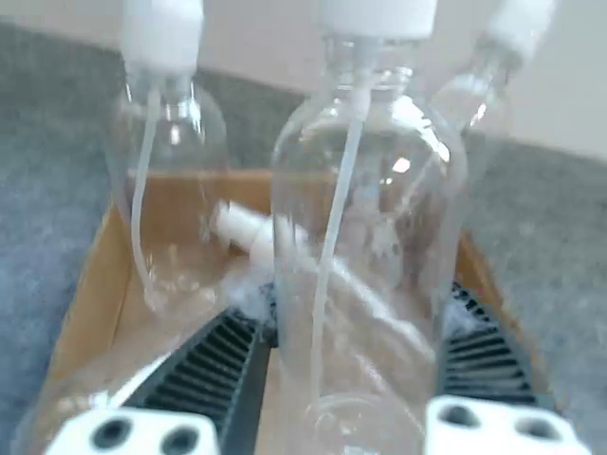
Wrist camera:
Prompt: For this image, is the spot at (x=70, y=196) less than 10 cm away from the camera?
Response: no

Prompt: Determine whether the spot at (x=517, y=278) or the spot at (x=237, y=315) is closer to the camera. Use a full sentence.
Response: Between the spot at (x=517, y=278) and the spot at (x=237, y=315), the one more in the foreground is the spot at (x=237, y=315).

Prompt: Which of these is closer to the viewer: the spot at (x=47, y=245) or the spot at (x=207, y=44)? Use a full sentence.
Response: For the spot at (x=47, y=245) versus the spot at (x=207, y=44), closer to the camera is the spot at (x=47, y=245).

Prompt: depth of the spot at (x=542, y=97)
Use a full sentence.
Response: In camera coordinates, the spot at (x=542, y=97) has a depth of 31.6 cm.

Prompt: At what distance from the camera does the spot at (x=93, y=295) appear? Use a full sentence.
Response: The estimated depth of the spot at (x=93, y=295) from the camera is 15.8 cm.

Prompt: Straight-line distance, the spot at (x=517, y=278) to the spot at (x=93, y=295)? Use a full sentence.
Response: Taking depth into account, the spot at (x=517, y=278) and the spot at (x=93, y=295) are 20.0 cm apart.

